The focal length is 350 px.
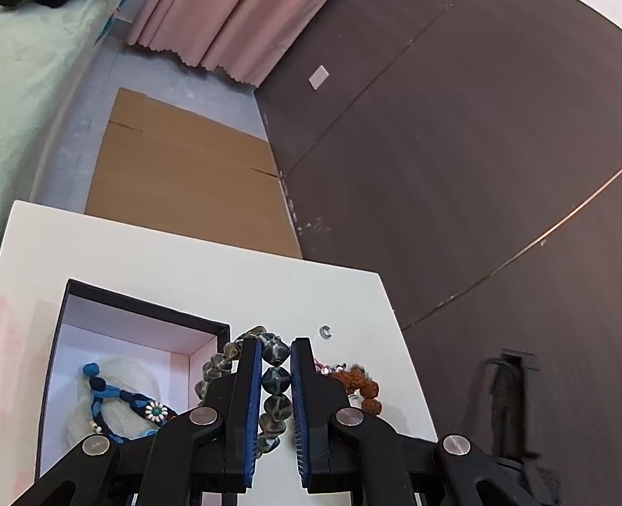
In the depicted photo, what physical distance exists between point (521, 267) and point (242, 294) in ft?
1.96

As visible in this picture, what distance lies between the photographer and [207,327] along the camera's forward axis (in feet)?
0.67

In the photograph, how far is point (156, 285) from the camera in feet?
0.83

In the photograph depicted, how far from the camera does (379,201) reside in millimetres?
957

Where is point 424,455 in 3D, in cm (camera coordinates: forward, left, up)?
(7.0, -2.8, -4.8)

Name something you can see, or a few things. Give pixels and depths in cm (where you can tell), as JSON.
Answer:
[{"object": "brown beads", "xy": [360, 386], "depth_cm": 29.2}, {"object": "black box", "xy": [135, 307], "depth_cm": 17.9}, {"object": "grey-green bead bracelet", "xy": [275, 382]}, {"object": "white table", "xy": [180, 256], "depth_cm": 28.6}, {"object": "blue cord necklace", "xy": [126, 406]}]

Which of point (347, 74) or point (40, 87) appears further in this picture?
point (347, 74)

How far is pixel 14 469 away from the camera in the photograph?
4.36 inches

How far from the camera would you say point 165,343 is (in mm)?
215

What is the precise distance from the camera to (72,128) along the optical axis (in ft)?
2.62

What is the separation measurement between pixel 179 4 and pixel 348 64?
29.27 inches

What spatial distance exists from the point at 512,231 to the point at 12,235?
80.9 cm

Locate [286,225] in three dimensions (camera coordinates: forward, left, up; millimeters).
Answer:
(1190, 85, 94)

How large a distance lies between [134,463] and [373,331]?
0.36m

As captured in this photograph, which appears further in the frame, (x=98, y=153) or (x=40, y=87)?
(x=98, y=153)

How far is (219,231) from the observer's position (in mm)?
968

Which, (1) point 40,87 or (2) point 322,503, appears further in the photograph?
(1) point 40,87

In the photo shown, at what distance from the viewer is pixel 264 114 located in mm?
1546
